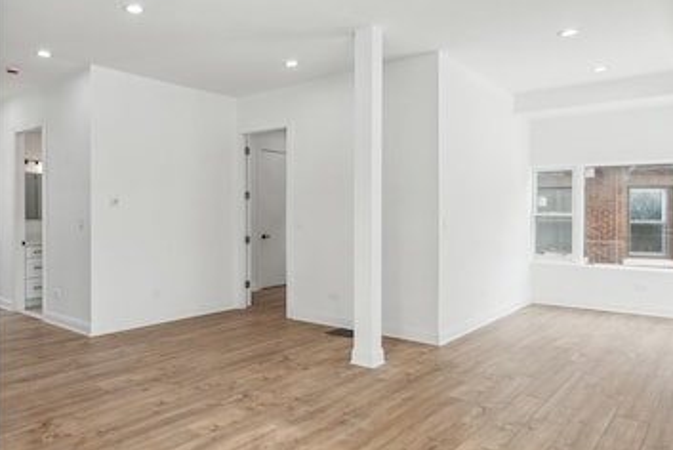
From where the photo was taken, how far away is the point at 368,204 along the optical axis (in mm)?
4584

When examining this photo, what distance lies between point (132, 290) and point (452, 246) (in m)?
3.43

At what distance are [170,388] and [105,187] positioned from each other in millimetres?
2514

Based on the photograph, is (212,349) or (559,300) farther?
(559,300)

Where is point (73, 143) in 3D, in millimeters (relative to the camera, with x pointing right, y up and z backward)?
(-2889, 886, -5373)

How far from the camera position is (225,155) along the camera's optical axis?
685 cm

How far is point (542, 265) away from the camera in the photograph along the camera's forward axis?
26.5 feet

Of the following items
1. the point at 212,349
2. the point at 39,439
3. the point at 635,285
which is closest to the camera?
the point at 39,439

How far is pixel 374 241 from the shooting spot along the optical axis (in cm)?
459

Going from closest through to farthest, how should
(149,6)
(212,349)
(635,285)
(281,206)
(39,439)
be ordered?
(39,439), (149,6), (212,349), (635,285), (281,206)

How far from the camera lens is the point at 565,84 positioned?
22.8 feet

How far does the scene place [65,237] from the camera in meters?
5.46

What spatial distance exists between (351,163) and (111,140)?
8.70ft

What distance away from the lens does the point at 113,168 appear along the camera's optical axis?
17.7 ft

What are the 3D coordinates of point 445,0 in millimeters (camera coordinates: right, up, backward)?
(745, 1630, -4022)

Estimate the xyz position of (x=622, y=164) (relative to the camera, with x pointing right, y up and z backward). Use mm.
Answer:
(3541, 790, -7635)

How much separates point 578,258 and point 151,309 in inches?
224

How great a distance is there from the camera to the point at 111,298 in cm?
537

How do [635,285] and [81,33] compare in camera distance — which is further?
[635,285]

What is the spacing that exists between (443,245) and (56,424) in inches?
149

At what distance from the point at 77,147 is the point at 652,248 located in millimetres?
7146

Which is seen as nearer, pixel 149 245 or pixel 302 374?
pixel 302 374

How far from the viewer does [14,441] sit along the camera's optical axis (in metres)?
2.76
